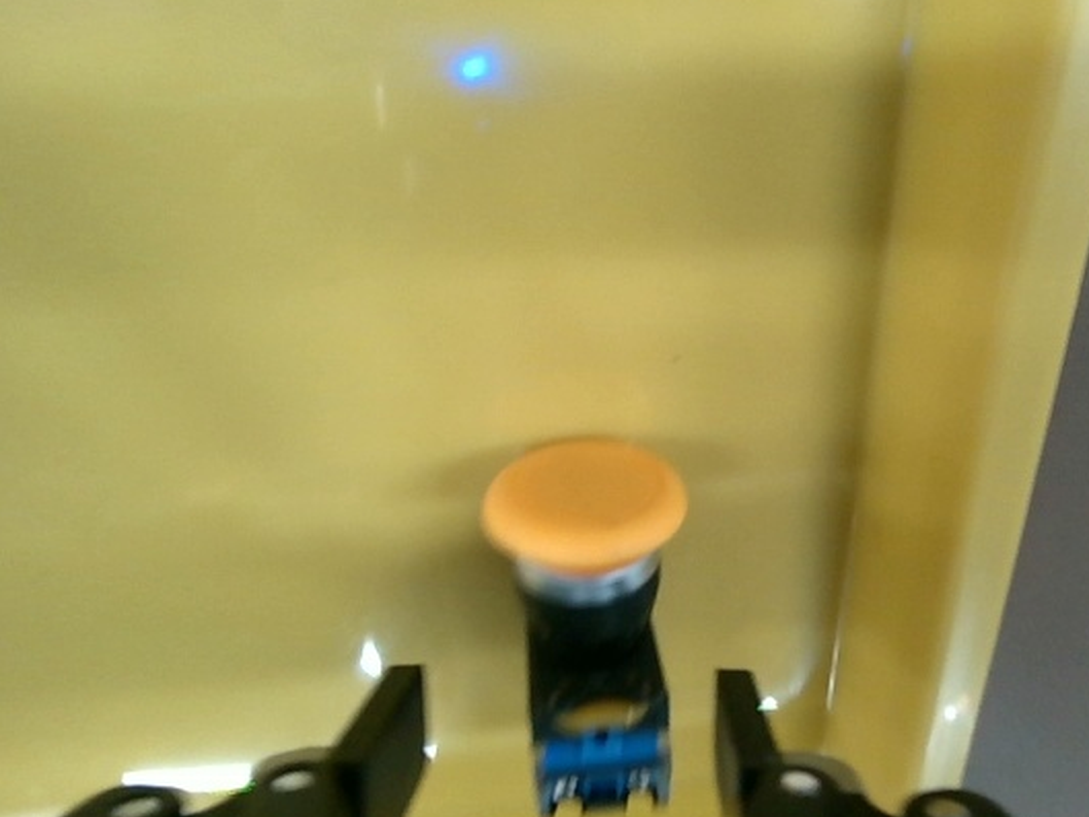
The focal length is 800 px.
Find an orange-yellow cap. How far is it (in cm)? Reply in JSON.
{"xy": [585, 505], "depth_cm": 15.6}
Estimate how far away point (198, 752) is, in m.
0.198
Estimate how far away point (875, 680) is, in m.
0.196
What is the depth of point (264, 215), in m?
0.143
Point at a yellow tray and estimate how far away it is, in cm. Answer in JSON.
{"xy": [357, 212], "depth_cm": 14.5}
